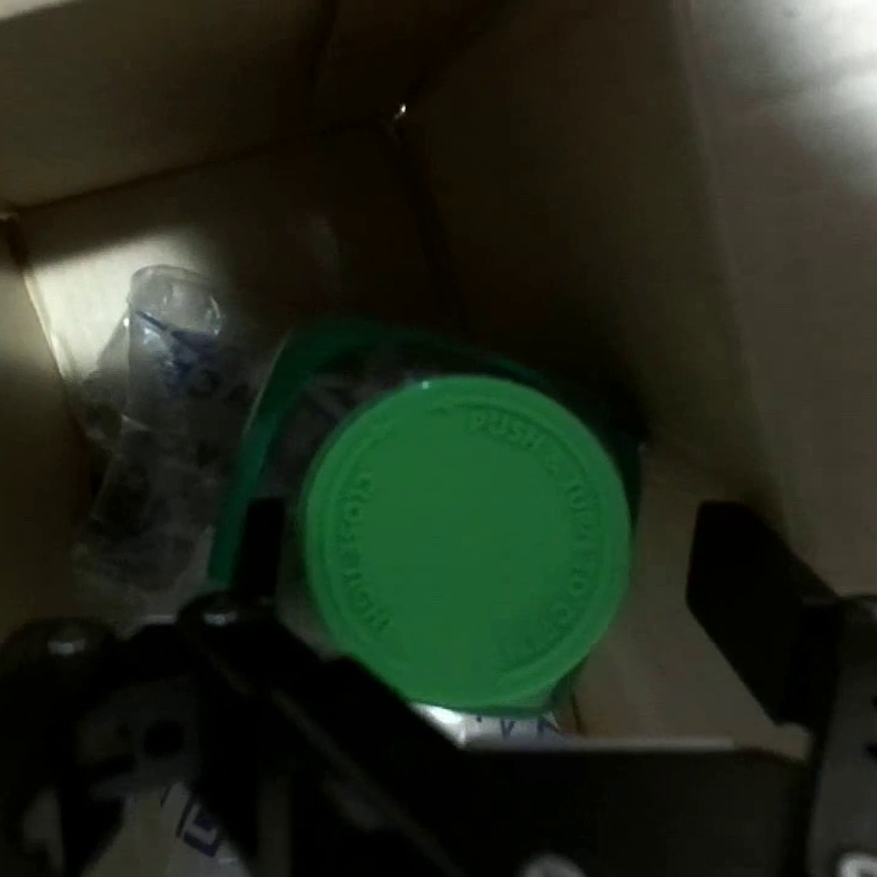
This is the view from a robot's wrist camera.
The lid sits 0.149 m from the camera.
The real-world width of the lid is close to 0.055 m.
Between the lid at (464, 491) and the box at (735, 202), the distance is 0.060 m.
